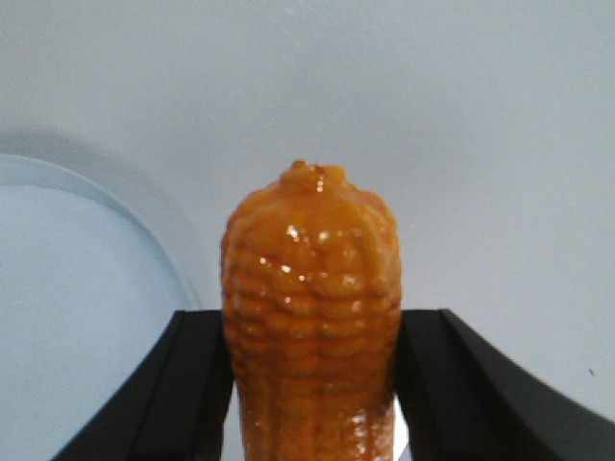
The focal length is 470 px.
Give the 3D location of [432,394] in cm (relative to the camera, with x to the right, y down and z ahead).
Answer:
(2.4, 3.2, 8.7)

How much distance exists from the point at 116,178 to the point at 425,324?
6.48 inches

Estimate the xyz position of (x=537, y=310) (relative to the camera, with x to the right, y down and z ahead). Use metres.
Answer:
(0.103, 0.040, 0.211)

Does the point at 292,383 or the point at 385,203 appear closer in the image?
the point at 292,383

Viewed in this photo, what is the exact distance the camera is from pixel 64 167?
0.220 m

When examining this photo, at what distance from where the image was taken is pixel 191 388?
0.285ft

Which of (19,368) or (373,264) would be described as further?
(19,368)

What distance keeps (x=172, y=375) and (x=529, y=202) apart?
0.576 feet

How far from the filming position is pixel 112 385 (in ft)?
0.732

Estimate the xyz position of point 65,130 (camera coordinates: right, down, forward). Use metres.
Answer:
(-0.109, -0.041, 0.219)

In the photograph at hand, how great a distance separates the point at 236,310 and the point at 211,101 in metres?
0.140

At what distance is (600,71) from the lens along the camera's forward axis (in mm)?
204

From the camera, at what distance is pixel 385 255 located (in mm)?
98

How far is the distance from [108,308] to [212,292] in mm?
50

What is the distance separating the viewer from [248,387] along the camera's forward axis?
0.336 ft

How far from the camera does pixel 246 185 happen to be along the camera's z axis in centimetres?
21.6

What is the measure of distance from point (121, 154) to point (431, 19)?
0.494 ft

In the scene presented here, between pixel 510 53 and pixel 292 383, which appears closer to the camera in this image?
pixel 292 383

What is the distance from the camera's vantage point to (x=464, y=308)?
0.698 ft

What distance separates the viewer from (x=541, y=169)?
0.208 m
